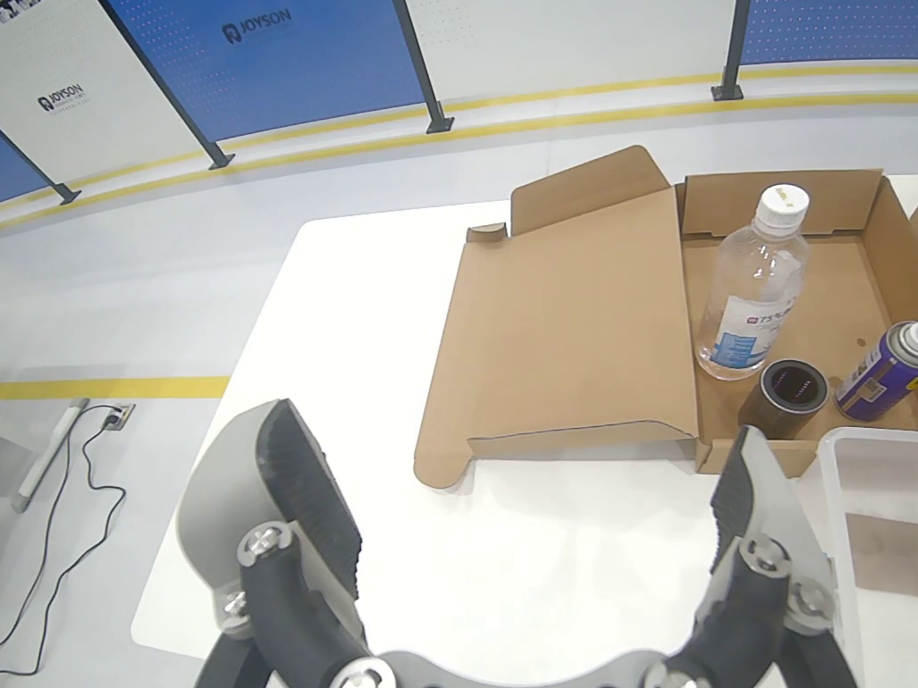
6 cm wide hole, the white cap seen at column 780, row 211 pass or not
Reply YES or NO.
YES
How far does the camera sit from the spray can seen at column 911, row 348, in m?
around 0.296 m
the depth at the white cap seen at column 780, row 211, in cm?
around 27.0 cm
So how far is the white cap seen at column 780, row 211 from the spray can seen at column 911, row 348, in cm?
around 14.5 cm
